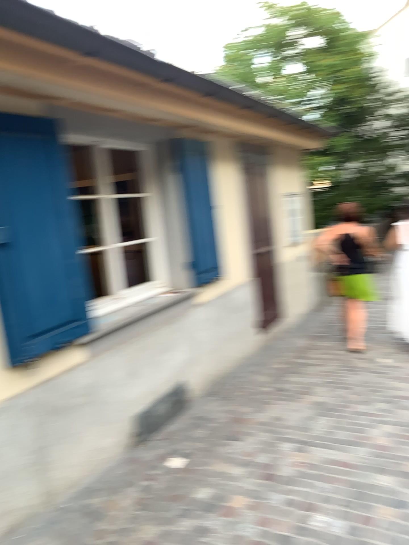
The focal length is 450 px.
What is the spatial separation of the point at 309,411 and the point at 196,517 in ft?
4.90

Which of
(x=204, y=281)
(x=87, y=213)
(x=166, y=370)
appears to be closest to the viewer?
(x=87, y=213)

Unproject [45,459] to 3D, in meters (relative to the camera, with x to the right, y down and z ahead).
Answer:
(-0.86, 1.01, 2.44)

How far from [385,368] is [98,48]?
3761mm

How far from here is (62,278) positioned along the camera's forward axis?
101 inches

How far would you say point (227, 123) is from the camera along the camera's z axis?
419 cm

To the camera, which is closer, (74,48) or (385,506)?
(74,48)

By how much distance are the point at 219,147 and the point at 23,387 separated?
10.6 ft

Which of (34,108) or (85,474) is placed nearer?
(34,108)

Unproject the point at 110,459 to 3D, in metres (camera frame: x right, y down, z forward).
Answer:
(-0.60, 1.21, 2.91)

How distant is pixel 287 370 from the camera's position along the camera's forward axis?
455cm

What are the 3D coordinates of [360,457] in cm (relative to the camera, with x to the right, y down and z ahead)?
(96, 115, 281)

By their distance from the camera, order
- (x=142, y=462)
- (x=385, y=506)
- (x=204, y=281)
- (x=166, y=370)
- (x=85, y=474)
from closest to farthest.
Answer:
1. (x=385, y=506)
2. (x=85, y=474)
3. (x=142, y=462)
4. (x=166, y=370)
5. (x=204, y=281)

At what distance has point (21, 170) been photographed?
2.35m

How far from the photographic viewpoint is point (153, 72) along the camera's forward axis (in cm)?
275

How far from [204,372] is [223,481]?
60.7 inches

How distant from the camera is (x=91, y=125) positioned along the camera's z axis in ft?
9.70

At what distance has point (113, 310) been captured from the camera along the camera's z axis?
318 cm

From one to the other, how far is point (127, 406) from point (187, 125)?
2347mm

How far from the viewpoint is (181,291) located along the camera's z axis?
389 cm

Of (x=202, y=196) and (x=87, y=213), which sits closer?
(x=87, y=213)

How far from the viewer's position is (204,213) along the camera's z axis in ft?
13.7

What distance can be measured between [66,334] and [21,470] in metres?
0.72
